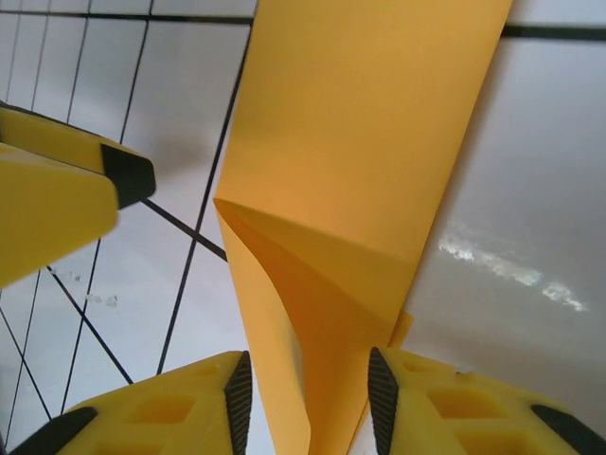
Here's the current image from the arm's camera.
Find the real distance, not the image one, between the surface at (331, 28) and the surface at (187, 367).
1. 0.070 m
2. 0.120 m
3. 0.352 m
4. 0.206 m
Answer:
2
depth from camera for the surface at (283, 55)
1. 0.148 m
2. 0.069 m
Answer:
1
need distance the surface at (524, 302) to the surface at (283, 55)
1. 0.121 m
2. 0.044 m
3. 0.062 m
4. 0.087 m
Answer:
1
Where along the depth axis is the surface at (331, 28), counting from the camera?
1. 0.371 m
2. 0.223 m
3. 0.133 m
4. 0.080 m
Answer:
3
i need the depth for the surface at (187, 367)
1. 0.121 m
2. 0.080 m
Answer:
2
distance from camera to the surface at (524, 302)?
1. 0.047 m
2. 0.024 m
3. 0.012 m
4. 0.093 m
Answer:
4
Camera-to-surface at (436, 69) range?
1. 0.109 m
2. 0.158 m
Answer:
1
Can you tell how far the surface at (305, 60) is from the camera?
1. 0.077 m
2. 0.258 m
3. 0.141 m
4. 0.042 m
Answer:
3
